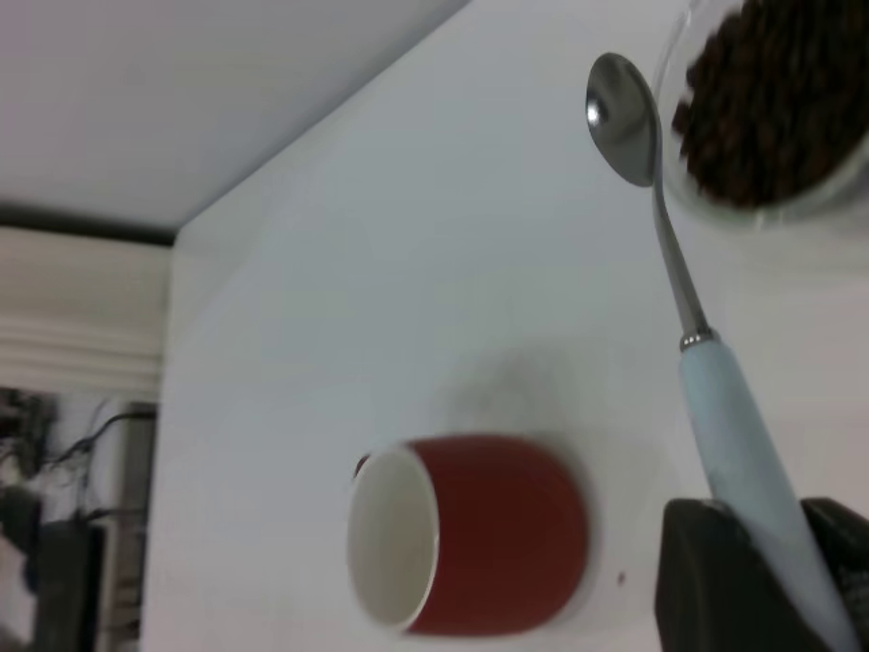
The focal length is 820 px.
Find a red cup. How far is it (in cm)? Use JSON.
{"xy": [469, 535], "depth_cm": 34.0}
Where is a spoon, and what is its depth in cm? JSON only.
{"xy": [747, 476], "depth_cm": 11.9}
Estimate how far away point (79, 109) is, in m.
0.688
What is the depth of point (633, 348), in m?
0.377
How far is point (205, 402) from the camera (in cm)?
82.4
